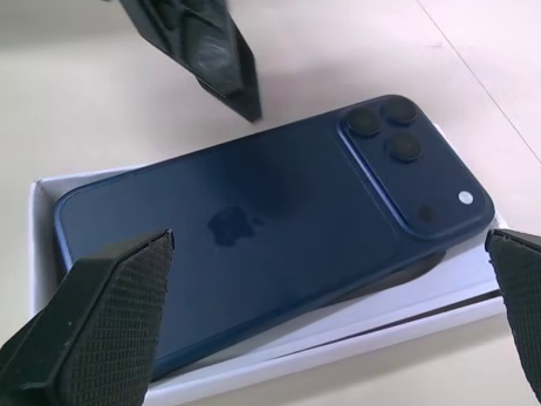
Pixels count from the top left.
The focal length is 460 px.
Prompt: Tell me if the surface at [86, 353] is beyond 10 cm from the camera. Write 1 for yes and 0 for no.
Response: 0

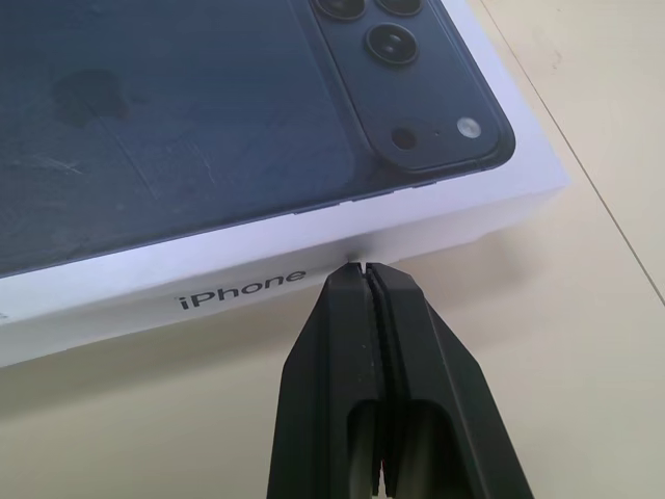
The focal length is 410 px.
Prompt: Tell me if the surface at [561, 305] is beyond 17 cm from the camera. Write 1 for yes and 0 for no.
Response: 0

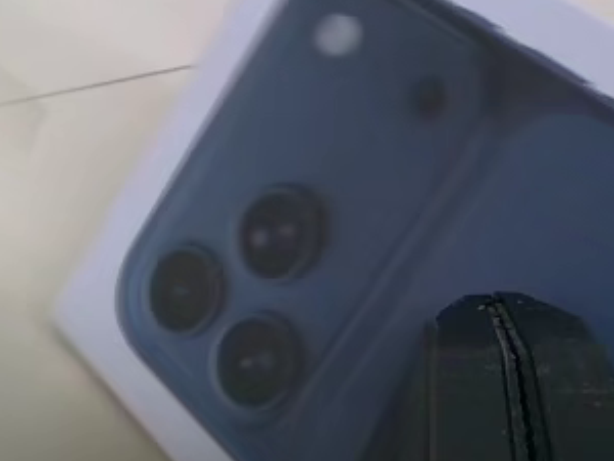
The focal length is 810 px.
Prompt: Tell me if the surface at [389, 185] is beyond 20 cm from the camera. Write 1 for yes and 0 for no.
Response: 0

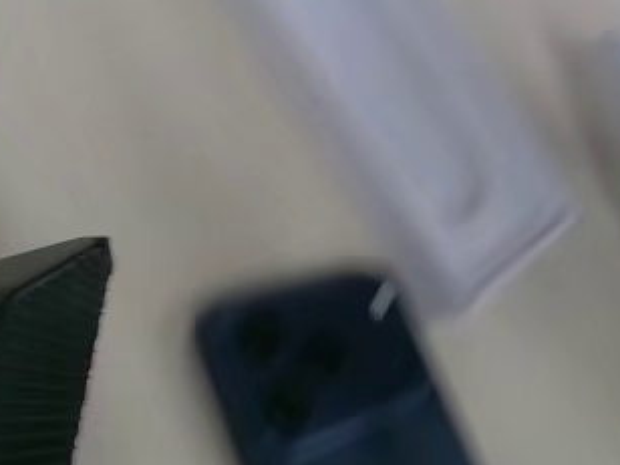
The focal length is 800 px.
Prompt: Tell me if the surface at [606, 121] is beyond 19 cm from the camera. Write 1 for yes and 0 for no.
Response: 1

